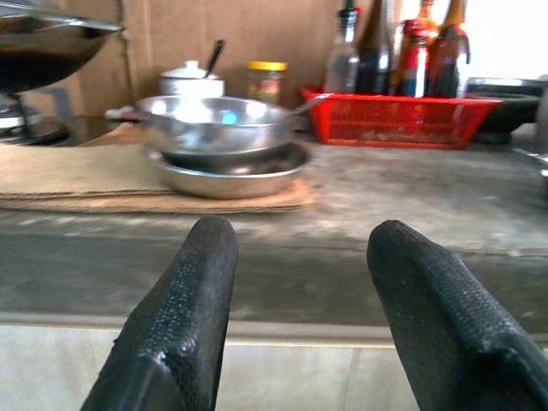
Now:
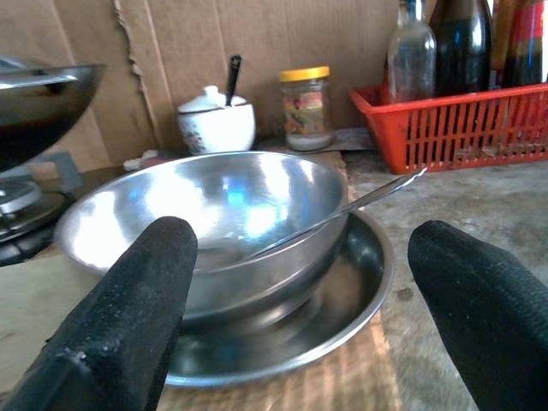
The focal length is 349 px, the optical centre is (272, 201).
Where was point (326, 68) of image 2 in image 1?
[285, 64]
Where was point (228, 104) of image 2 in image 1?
[205, 77]
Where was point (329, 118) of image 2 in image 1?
[279, 102]
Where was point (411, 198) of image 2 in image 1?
[330, 155]
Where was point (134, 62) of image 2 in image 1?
[124, 29]
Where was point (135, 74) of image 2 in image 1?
[123, 39]
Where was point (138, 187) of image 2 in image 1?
[167, 105]
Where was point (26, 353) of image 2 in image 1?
[101, 184]
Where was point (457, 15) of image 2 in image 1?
[372, 45]
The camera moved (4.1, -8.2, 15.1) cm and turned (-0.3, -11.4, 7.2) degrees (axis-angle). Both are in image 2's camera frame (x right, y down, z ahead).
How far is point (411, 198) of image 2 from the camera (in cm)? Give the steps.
Match in image 1: (330, 155)
Lens distortion: small
Corrected for the turn = (330, 155) rotated by (0.3, 11.4, -7.2) degrees = (398, 139)
Shift in y = 139 - 198 = -59 px
Pixels from centre = 139 - 201 = -62 px
Depth = (focal length * move down - pixels from centre * move ahead) / shift = (349 * (-8.2) - (-62) * 15.1) / (-59) = (-2861.8 - (-936.2)) / (-59) = -1925.6 / (-59) = 32.6 cm
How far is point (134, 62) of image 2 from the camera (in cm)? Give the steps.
Match in image 1: (124, 29)
Lens distortion: small
Corrected for the turn = (124, 29) rotated by (0.3, 11.4, -7.2) degrees = (181, 53)
Shift in x = 181 - 134 = 47 px
Pixels from centre = 181 - 272 = -91 px
Depth = (focal length * move right - pixels from centre * move ahead) / shift = (349 * 4.1 - (-91) * 15.1) / 47 = (1430.9 - (-1374.1)) / 47 = 2805 / 47 = 59.7 cm
